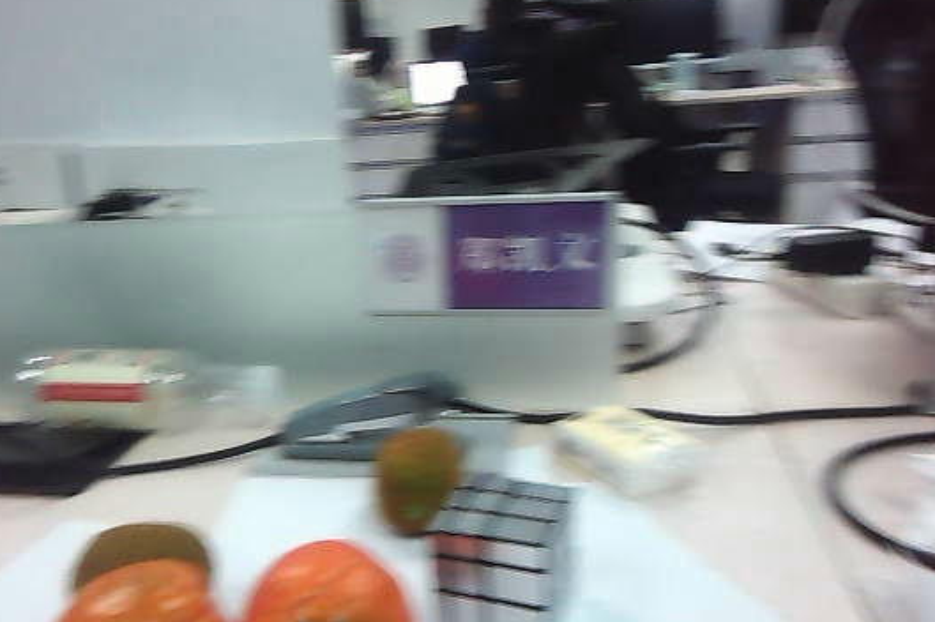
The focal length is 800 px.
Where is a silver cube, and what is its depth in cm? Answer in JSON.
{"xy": [508, 561], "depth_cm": 36.4}
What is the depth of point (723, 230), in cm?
111.4
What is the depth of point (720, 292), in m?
0.869
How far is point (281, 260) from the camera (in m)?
0.627
